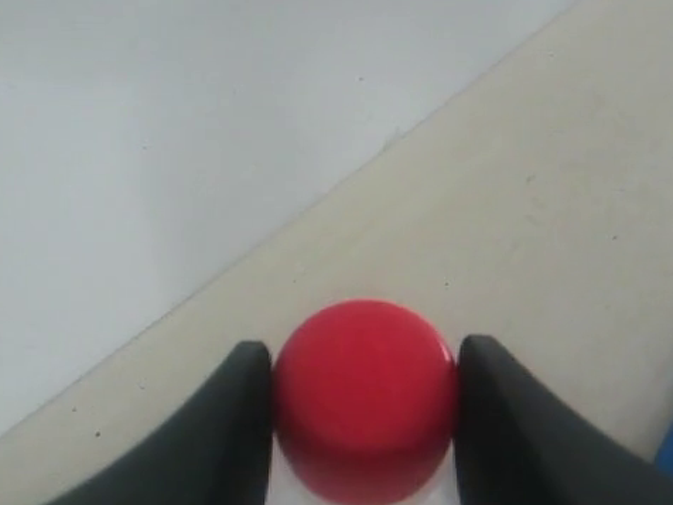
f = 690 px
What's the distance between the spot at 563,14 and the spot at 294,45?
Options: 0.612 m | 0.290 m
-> 0.290 m
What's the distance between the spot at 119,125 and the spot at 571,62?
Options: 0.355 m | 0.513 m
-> 0.355 m
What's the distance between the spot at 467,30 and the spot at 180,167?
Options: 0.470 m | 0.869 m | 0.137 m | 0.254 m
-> 0.254 m
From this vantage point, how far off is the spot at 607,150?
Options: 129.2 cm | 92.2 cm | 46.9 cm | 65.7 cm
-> 46.9 cm
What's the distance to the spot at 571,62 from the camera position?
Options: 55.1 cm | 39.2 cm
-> 55.1 cm
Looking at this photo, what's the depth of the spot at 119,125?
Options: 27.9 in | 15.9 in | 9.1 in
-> 15.9 in
